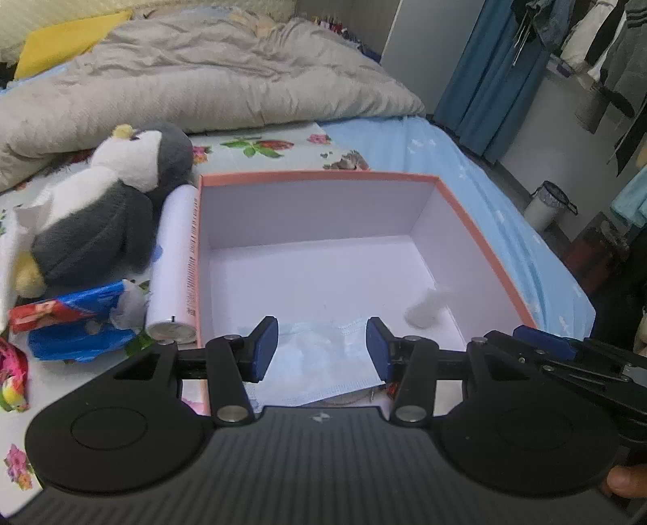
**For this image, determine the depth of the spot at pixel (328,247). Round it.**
41 cm

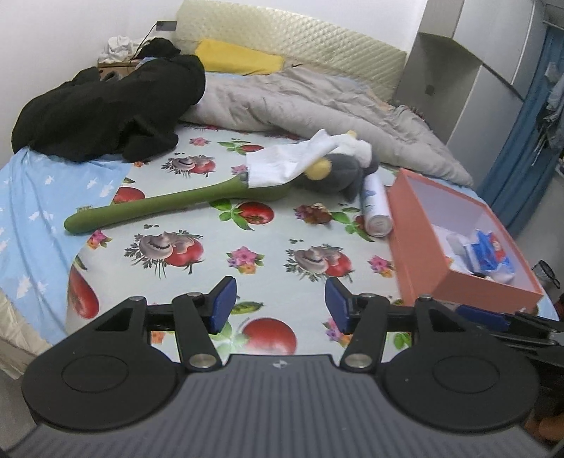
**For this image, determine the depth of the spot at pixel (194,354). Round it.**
6 cm

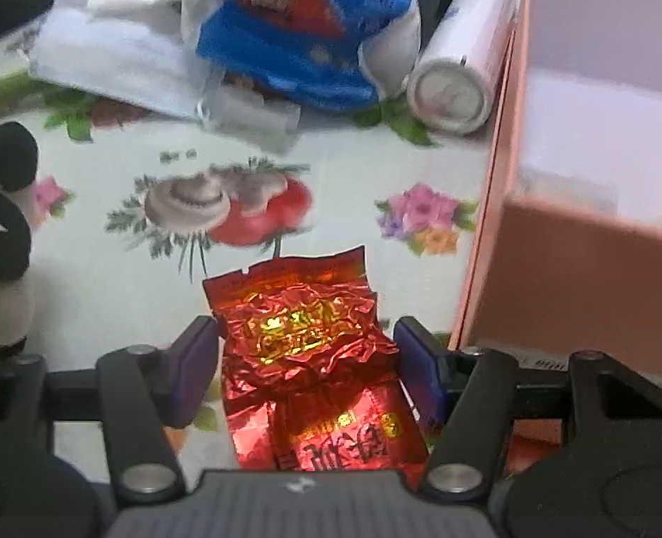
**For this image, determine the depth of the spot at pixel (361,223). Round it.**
29 cm

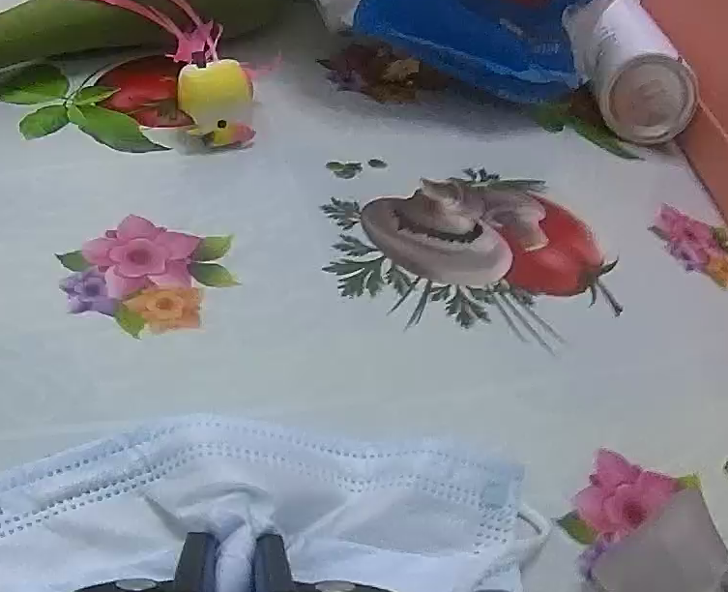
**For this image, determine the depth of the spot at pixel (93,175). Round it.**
26 cm

